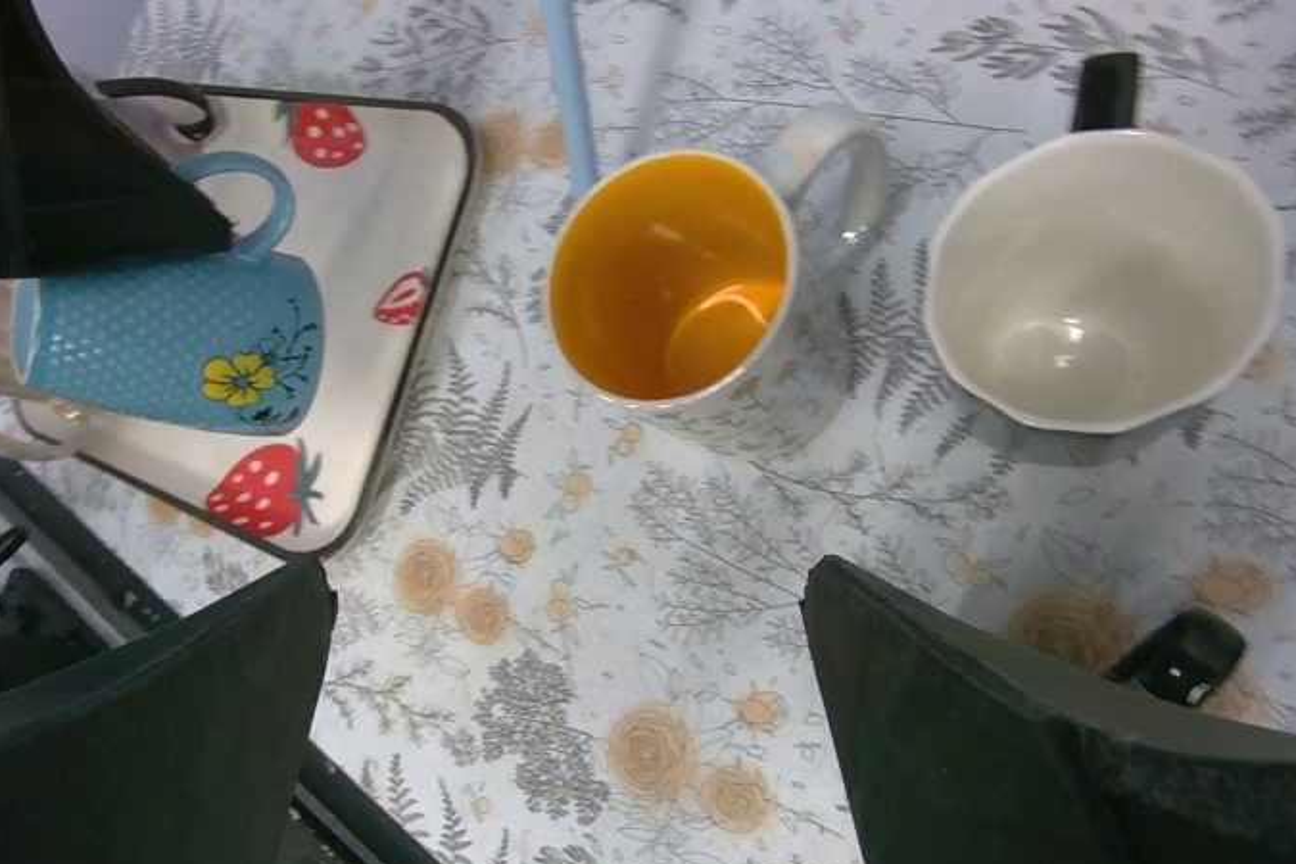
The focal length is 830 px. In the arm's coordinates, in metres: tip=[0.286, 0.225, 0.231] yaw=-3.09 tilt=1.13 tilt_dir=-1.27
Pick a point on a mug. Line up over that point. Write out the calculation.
Mug: at (690, 312)
Where the gripper would land: (819, 605)
Gap right in the image ≈ -0.045 m
Gap up in the image ≈ 0.131 m
Image right, in the arm's axes = (cos(yaw), sin(yaw)) = (cos(-3.09), sin(-3.09)) = (-0.999, -0.052)
Image up, in the arm's axes = (-sin(yaw), cos(yaw)) = (0.052, -0.999)
Move = gap right × image right + gap up × image up = -0.045 × (-0.999, -0.052) + 0.131 × (0.052, -0.999) = (0.052, -0.129) m
Goal = tip + move = (0.286, 0.225) + (0.052, -0.129) = (0.338, 0.096) m
Length of the move = √(0.052² + (-0.129)²) = 0.139 m
Lined up before the move (within 0.02 m)? 0.139 ≥ 0.02, so no
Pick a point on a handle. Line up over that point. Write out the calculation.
Handle: at (231, 162)
Where the gripper would land: (819, 605)
Gap right in the image ≈ -0.193 m
Gap up in the image ≈ 0.177 m
Image right, in the arm's axes = (cos(yaw), sin(yaw)) = (cos(-3.09), sin(-3.09)) = (-0.999, -0.052)
Image up, in the arm's axes = (-sin(yaw), cos(yaw)) = (0.052, -0.999)
Move = gap right × image right + gap up × image up = -0.193 × (-0.999, -0.052) + 0.177 × (0.052, -0.999) = (0.202, -0.167) m
Goal = tip + move = (0.286, 0.225) + (0.202, -0.167) = (0.488, 0.058) m
Length of the move = √(0.202² + (-0.167)²) = 0.262 m
Lined up before the move (within 0.02 m)? 0.262 ≥ 0.02, so no
